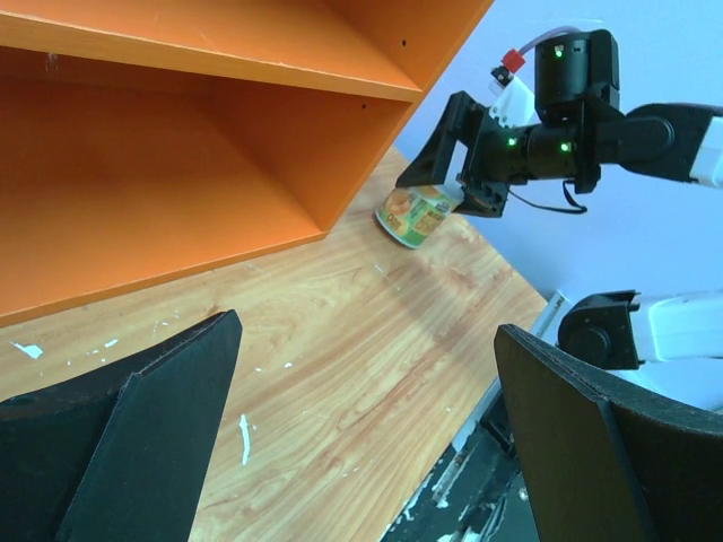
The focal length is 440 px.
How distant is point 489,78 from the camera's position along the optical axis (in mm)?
725

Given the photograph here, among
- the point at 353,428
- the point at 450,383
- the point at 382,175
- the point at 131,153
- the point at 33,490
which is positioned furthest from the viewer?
the point at 382,175

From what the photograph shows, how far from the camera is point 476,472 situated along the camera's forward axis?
0.385 meters

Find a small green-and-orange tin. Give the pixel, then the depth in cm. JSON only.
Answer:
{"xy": [417, 216], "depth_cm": 53.4}

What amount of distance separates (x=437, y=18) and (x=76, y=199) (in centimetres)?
31.1

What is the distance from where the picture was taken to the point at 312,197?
467 millimetres

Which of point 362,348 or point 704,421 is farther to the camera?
point 362,348

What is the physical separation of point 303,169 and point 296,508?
1.053ft

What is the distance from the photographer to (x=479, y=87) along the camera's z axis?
738mm

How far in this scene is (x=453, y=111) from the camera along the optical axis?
0.473m

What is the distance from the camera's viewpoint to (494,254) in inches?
28.12

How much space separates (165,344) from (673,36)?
739 millimetres

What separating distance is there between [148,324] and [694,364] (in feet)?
2.524

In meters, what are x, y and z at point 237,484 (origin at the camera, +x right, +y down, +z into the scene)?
(-0.081, 0.130, 0.271)

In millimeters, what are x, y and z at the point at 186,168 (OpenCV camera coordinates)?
(-172, -101, 417)

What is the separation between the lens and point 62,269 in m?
0.286

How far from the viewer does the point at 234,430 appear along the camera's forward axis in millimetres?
291

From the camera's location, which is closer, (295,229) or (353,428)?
(353,428)
